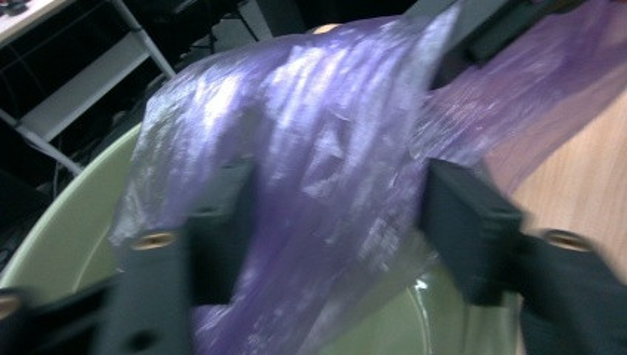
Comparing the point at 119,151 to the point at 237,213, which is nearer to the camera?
the point at 237,213

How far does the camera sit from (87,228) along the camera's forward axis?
0.182m

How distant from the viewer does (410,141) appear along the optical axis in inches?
3.49

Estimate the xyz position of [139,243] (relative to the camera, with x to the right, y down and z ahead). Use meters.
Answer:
(-0.038, 0.015, 0.071)

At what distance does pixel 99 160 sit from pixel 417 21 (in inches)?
7.39

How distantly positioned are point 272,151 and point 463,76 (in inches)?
2.78

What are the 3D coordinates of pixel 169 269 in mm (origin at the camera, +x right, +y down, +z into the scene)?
(-28, 18, 62)

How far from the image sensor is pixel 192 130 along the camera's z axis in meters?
0.128

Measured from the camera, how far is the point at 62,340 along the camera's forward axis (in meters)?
0.066

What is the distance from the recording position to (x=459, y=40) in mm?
71

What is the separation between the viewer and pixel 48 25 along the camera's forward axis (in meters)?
1.546

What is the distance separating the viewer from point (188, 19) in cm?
200.6

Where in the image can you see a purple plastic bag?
(311, 148)

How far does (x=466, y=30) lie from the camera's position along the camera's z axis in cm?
7.1

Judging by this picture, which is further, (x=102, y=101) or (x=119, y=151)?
(x=102, y=101)

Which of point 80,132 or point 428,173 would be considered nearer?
point 428,173

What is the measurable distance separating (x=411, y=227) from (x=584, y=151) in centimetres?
32.6

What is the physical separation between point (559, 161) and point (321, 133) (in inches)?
12.99
